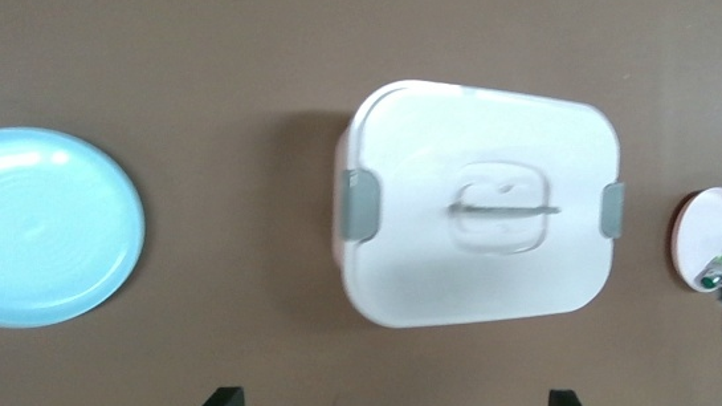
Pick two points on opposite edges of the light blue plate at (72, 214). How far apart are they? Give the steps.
Actual span: about 17.5 cm
Opposite edges: (72, 137), (72, 317)
Span in pixels = 317 - 137 = 180 px
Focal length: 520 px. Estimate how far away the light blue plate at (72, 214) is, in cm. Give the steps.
Distance = focal length * actual span / span in pixels = 520 * 17.5 / 180 = 50.6 cm
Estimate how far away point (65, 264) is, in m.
0.501
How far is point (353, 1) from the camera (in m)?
0.603
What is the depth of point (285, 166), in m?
0.588
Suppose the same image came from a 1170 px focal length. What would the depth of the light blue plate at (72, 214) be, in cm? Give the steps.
Distance = focal length * actual span / span in pixels = 1170 * 17.5 / 180 = 113.8 cm
